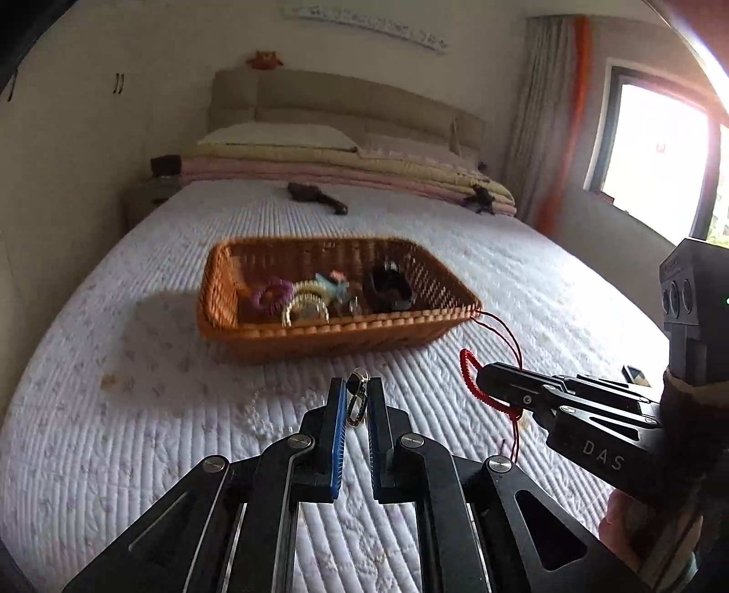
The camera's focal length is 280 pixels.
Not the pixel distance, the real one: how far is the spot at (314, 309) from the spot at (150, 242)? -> 0.406 meters.
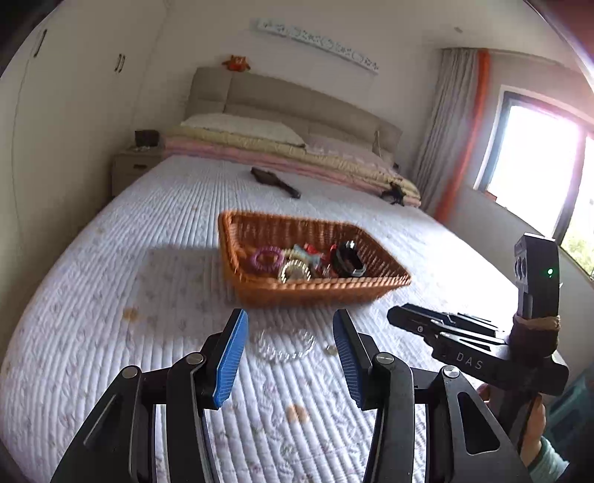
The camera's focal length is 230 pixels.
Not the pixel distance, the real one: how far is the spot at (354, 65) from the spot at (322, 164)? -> 1.269 meters.
